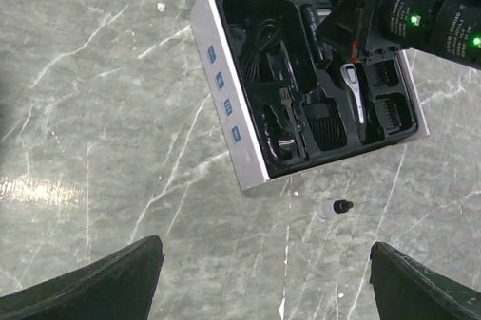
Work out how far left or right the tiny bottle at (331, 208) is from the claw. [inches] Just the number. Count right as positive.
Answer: 2.7
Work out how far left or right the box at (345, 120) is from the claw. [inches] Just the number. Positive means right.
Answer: 3.2
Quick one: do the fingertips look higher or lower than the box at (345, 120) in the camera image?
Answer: lower
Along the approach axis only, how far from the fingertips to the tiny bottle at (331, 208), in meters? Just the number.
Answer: 0.215
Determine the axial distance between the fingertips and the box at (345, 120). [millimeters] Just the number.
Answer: 280
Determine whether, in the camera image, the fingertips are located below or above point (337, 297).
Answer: above
